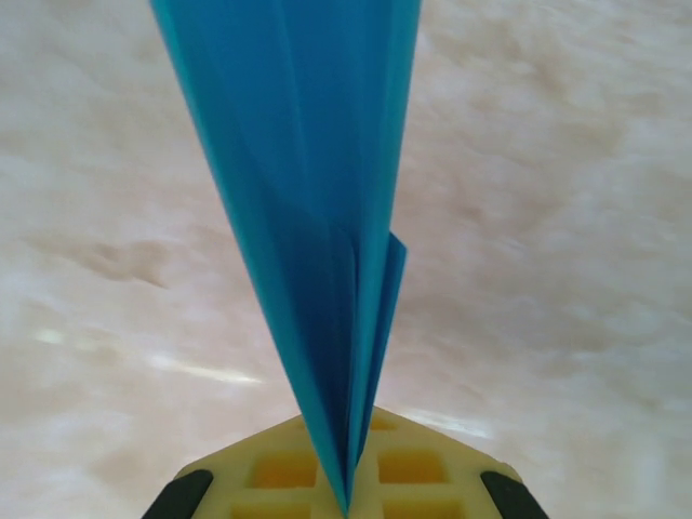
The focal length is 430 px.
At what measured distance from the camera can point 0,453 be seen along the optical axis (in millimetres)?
220

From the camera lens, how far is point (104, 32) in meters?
0.286

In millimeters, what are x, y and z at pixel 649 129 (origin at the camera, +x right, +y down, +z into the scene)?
(239, -107, 332)

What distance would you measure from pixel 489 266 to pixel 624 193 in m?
0.128

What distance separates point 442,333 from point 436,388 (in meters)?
0.034

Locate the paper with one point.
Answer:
(304, 162)

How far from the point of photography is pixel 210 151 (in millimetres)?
264

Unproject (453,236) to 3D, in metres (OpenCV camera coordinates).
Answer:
(0.072, -0.019, 0.286)

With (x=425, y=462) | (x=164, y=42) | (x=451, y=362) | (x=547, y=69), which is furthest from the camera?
(x=547, y=69)

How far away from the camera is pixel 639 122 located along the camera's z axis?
1.089 ft

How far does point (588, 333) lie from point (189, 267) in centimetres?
26.2

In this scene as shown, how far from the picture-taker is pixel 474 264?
28.3cm

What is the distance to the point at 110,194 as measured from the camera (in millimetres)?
261

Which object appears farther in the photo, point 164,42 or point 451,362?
point 164,42

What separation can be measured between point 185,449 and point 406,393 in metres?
0.129

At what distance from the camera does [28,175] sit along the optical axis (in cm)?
25.6

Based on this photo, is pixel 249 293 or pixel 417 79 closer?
pixel 249 293

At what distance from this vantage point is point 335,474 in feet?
0.206
